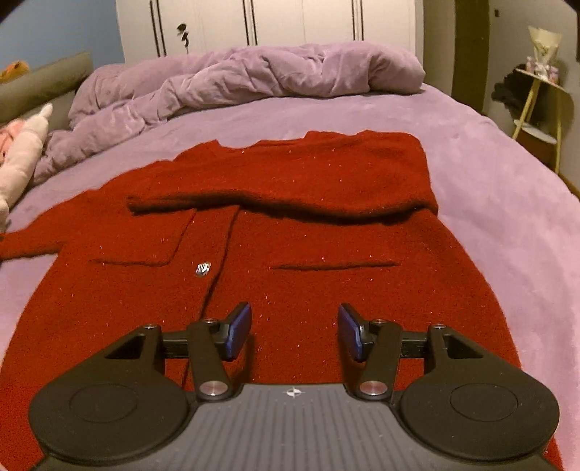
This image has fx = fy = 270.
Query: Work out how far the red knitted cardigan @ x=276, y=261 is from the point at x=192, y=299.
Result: Estimated: 3.0 inches.
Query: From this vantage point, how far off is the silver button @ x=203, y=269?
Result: That's 8.6 inches.
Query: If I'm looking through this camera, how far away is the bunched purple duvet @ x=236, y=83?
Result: Estimated at 29.3 inches.
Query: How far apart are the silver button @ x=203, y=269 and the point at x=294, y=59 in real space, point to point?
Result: The distance is about 31.1 inches.
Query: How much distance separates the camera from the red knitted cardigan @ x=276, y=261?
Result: It's 8.9 inches away.
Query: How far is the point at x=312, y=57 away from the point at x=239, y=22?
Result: roughly 53.5 inches
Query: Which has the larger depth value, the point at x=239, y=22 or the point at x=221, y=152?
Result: The farther one is the point at x=239, y=22.
